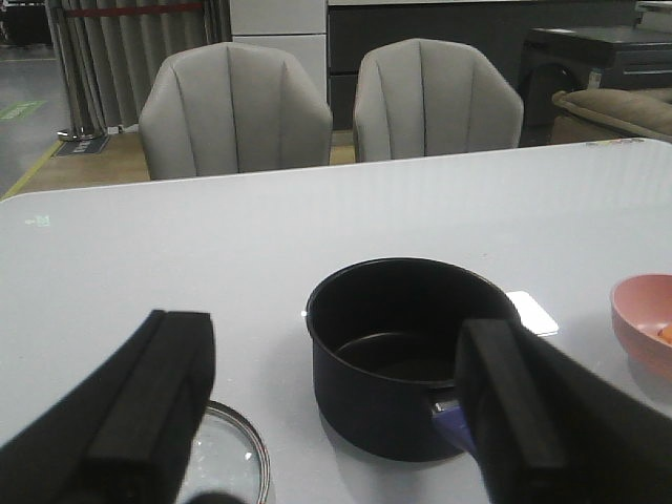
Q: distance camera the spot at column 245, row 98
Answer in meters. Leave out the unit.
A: 1.38
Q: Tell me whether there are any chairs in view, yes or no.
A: Yes, there are chairs.
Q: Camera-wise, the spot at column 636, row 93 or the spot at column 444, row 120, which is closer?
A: spot at column 444, row 120
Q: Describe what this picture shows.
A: A white table holds a black pot, a round clear lid with a metal rim and a pink bowl, with two light grey padded chairs behind it and dark gripper fingers blurred in the foreground.
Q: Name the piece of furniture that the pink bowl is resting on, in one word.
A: Table
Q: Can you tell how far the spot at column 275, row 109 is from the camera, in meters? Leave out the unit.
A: 1.38
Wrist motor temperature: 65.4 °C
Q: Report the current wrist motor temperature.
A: 65.4 °C
